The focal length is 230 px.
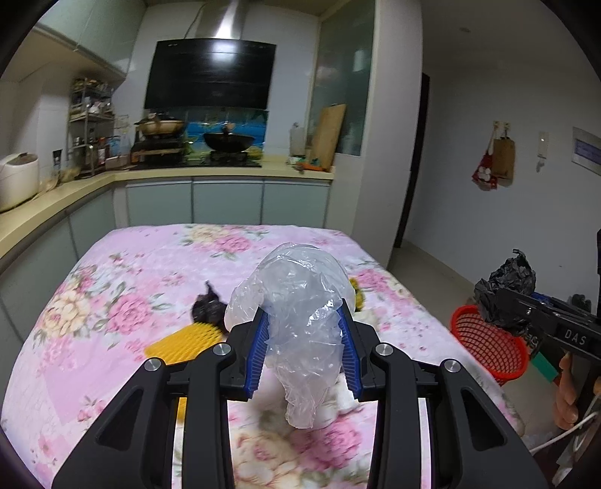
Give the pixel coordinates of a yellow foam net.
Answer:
[184, 340]

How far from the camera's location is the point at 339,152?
117.7 cm

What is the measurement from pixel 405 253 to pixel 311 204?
5.131ft

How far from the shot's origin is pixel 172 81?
1012 millimetres

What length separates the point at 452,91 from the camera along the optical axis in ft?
4.96

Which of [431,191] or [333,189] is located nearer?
[333,189]

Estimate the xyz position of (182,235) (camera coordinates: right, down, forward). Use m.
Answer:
(-0.268, -0.034, 0.479)

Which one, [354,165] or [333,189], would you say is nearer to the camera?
[354,165]

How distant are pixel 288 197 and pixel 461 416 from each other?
1.22 m

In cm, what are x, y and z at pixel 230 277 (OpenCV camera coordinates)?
(-11.7, 4.6, 37.5)

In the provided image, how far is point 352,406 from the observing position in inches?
7.51

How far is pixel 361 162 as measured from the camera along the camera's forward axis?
1.00m

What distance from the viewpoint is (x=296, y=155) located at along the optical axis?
1.58 m

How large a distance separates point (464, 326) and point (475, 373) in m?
0.22

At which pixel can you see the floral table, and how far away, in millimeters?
(132, 271), 330 millimeters

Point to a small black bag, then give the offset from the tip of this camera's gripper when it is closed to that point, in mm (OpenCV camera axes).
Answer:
(207,307), offset (-106, 30, 114)

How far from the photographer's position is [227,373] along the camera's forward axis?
65 mm

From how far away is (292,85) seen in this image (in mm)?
1398

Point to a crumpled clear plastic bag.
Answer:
(301, 301)

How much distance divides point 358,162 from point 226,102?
0.96 m

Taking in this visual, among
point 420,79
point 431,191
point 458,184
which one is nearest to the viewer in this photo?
point 420,79
